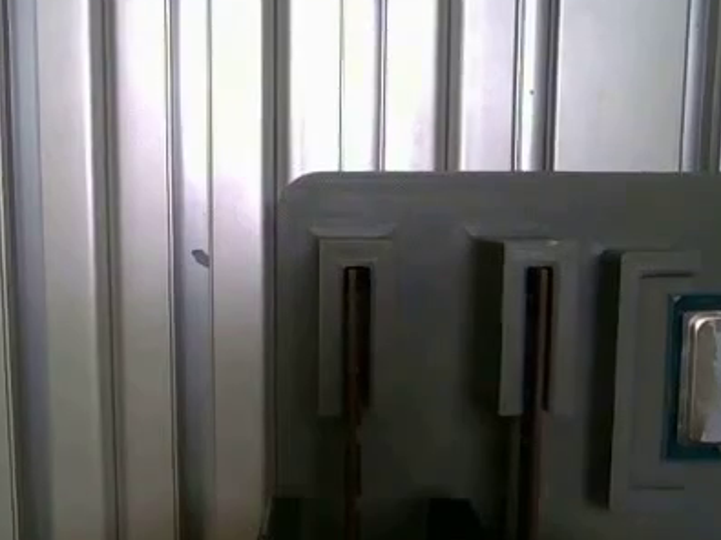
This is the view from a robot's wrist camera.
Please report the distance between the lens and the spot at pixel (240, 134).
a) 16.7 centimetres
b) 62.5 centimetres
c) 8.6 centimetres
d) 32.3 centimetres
a
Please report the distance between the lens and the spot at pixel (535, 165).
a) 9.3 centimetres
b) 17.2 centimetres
b
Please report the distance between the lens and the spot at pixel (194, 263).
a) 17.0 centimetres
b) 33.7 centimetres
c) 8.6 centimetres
a
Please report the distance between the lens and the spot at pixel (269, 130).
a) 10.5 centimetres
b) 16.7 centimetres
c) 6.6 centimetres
b
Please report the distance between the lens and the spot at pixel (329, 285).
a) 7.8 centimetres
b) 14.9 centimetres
b
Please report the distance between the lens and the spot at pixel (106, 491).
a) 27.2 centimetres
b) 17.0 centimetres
b
